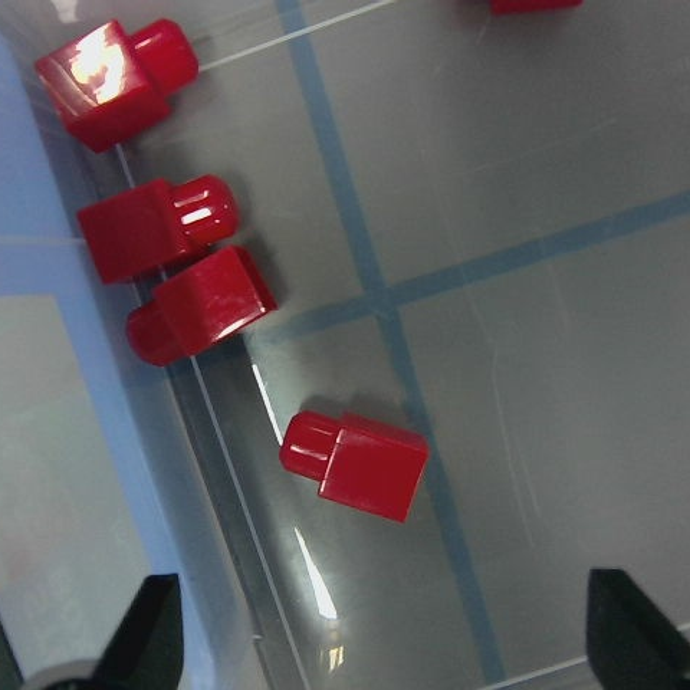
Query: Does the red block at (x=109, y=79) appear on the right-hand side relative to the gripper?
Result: No
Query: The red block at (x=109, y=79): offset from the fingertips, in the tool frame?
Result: Left: 0.097 m, up: 0.149 m, forward: 0.113 m
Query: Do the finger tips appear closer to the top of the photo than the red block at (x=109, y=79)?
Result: No
